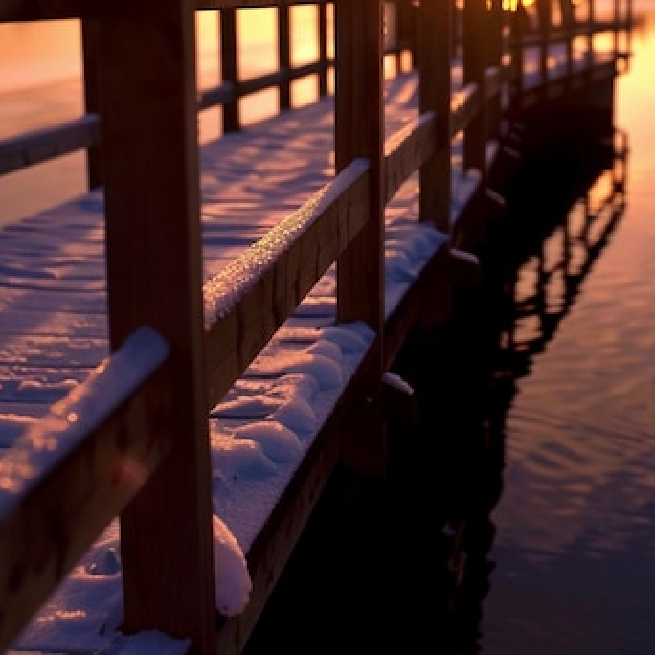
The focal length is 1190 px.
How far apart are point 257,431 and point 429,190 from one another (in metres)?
3.65

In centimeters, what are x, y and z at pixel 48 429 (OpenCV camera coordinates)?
(-43, 16, 185)

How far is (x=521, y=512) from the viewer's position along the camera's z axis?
247 inches

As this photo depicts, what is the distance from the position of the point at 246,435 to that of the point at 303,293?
0.51 metres

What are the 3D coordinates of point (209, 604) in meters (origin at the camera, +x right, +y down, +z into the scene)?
(-0.26, 0.60, 2.64)

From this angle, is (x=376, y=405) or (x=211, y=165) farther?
(x=211, y=165)

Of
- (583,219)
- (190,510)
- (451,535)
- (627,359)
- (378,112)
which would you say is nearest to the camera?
(190,510)

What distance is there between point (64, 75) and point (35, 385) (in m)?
30.1

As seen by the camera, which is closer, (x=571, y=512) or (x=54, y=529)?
(x=54, y=529)

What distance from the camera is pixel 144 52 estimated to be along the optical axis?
2133 mm

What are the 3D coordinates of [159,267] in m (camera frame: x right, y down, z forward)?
(-0.32, -0.11, 2.25)

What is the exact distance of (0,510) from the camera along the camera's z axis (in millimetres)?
1627

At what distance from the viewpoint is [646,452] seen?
6.92m

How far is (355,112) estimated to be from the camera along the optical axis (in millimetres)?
4532

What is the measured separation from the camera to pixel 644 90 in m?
28.1

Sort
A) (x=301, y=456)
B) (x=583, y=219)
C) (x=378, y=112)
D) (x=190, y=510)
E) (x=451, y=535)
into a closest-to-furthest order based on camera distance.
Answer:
(x=190, y=510) → (x=301, y=456) → (x=378, y=112) → (x=451, y=535) → (x=583, y=219)

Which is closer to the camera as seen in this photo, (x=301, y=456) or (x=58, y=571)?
(x=58, y=571)

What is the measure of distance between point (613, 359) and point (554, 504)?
2.61m

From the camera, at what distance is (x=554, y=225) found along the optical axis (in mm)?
13553

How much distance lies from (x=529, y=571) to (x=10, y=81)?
1125 inches

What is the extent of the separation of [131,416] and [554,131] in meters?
18.4

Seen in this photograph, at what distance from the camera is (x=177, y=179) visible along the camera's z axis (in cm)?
219

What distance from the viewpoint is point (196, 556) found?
252cm
